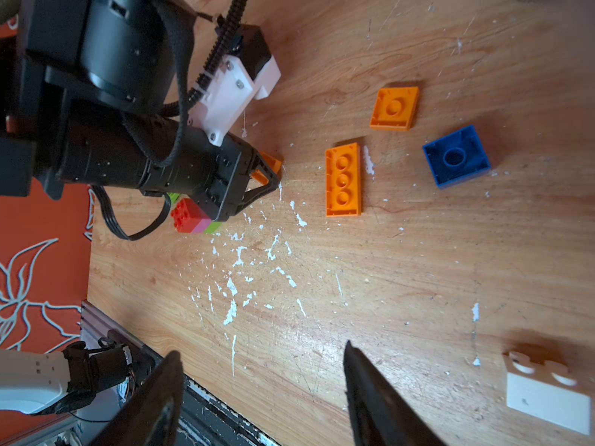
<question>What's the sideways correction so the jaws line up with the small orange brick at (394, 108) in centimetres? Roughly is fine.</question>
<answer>Right: 11 centimetres</answer>
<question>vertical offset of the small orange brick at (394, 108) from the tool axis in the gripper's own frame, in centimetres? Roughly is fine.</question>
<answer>Up: 7 centimetres</answer>
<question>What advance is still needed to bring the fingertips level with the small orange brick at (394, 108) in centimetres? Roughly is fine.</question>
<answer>Approximately 18 centimetres</answer>
